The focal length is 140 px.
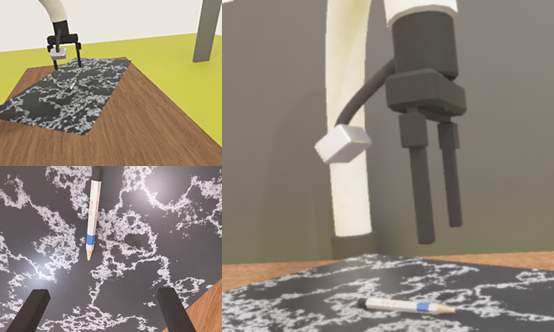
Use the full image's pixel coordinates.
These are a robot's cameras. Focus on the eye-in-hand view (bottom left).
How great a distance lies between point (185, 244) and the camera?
6.99 inches

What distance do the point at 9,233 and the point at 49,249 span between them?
0.167 ft

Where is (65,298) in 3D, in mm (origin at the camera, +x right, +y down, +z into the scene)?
(-76, 83, 235)

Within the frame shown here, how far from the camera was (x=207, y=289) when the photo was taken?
0.714 feet

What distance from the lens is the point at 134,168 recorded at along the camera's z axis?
0.136 m

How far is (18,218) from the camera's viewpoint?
0.164m

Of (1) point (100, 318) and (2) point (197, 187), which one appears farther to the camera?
(1) point (100, 318)

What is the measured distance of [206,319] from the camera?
10.14 inches

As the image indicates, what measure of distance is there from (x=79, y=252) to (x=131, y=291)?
0.105 metres

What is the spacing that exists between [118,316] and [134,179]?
22.9 cm

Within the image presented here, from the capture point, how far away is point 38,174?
0.460ft

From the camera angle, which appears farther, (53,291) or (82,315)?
(82,315)

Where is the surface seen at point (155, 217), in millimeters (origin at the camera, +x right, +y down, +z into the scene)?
(52, -36, 161)

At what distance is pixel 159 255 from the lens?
7.36 inches

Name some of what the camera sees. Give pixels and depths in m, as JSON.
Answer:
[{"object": "pencil", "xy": [93, 209], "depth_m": 0.148}]

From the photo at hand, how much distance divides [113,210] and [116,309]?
17.5 centimetres

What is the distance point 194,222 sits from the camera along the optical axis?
0.163m

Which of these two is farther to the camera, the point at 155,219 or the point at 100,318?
the point at 100,318
